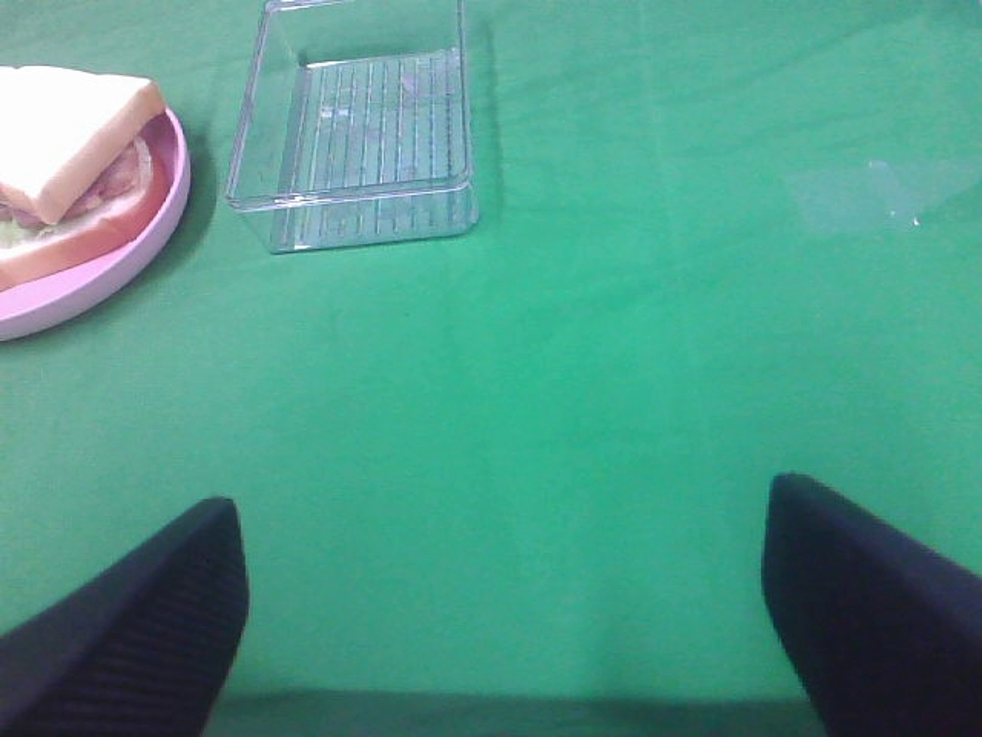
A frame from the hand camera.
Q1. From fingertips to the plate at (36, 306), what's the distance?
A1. About 36.9 cm.

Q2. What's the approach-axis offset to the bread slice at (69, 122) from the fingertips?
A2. About 35.5 cm.

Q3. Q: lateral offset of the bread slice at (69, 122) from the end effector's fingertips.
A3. Left: 23.0 cm.

